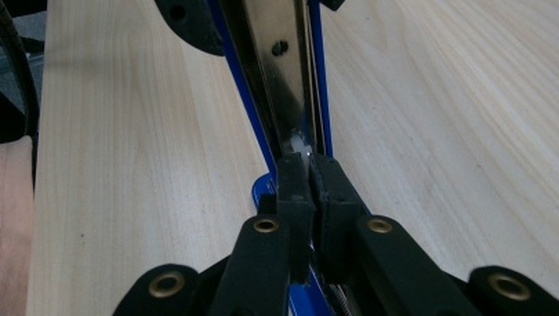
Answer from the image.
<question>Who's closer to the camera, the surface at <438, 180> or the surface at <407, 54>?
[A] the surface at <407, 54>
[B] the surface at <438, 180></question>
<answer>B</answer>
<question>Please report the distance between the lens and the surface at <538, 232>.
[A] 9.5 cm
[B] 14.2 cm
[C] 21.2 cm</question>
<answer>B</answer>
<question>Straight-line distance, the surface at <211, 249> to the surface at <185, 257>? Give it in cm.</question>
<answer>1.4 cm</answer>
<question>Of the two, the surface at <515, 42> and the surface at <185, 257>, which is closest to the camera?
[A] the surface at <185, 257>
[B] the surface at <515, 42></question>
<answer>A</answer>
